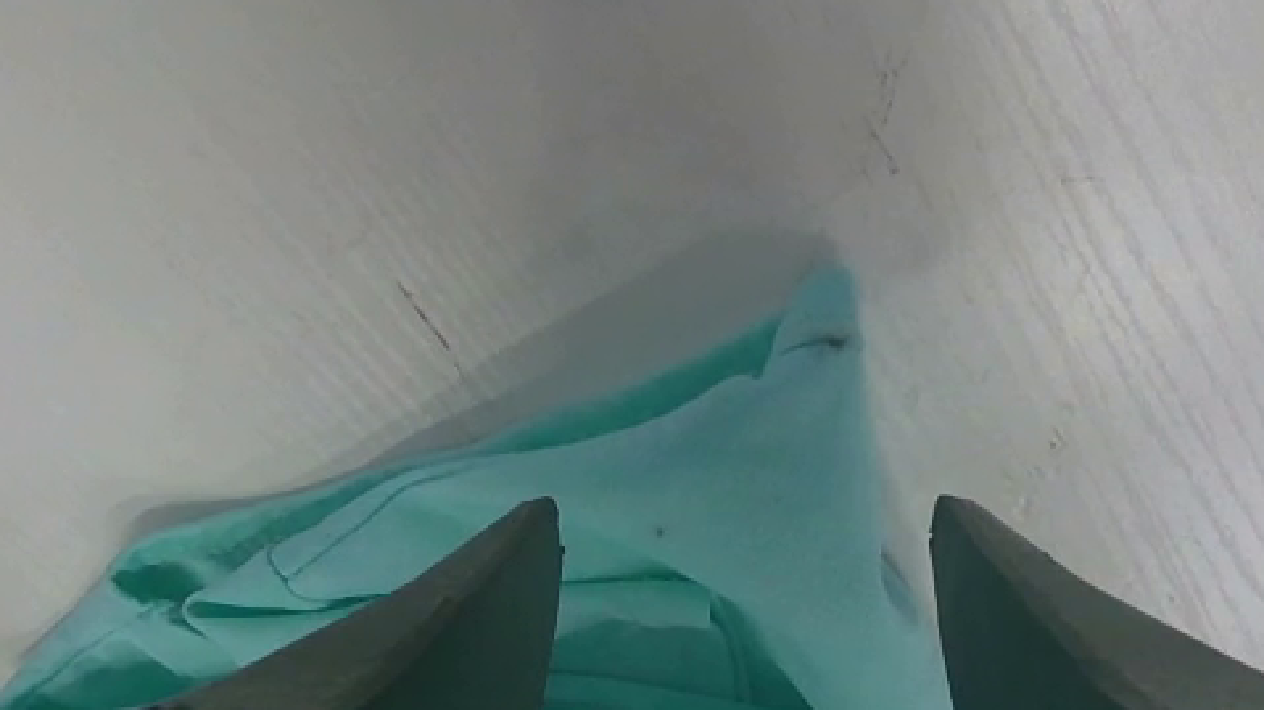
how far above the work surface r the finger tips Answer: Approximately 1.7 inches.
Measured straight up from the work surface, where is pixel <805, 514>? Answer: Approximately 0.9 inches.
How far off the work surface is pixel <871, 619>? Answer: Approximately 0.8 inches.
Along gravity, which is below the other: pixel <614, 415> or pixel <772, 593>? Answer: Pixel <614, 415>.
